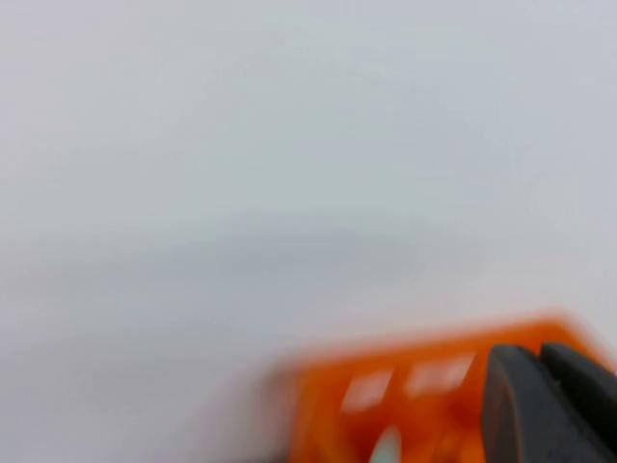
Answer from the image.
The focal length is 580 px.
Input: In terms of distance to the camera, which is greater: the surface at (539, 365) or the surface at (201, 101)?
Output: The surface at (201, 101).
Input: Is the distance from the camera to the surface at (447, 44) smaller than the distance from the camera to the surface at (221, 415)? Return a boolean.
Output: True
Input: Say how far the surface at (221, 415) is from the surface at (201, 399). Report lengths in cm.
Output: 2.5 centimeters.
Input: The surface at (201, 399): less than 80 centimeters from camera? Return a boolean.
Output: True
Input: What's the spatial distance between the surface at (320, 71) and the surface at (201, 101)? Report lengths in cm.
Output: 6.3 centimeters.
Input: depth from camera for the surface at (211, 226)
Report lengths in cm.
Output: 32.7 centimeters.
